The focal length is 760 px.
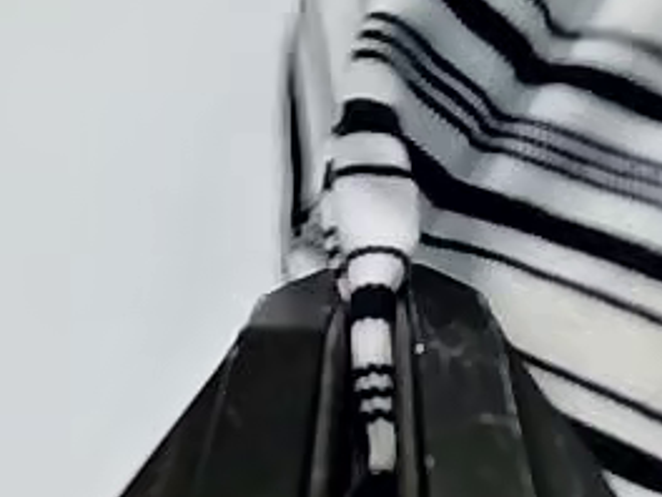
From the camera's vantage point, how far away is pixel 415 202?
0.088 metres

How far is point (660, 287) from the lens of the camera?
0.093 metres

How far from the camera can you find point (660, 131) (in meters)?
0.100

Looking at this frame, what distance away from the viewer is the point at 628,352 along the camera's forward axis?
0.092 meters

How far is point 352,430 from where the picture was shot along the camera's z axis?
0.230ft

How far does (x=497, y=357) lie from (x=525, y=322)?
0.027m

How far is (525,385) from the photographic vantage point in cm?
6.5

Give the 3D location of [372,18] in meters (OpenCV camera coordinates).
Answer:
(0.006, -0.030, 0.101)

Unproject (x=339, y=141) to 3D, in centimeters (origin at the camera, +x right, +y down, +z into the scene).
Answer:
(0.1, -1.3, 9.5)

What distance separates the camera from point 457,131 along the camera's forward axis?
0.342 ft

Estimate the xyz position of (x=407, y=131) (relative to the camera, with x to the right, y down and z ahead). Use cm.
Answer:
(1.0, -1.6, 10.1)

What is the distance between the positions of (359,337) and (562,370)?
3.0 cm

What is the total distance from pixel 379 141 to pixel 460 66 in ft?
0.066

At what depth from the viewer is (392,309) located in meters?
0.080

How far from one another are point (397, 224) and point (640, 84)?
1.74 inches

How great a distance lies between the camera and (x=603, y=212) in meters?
0.099
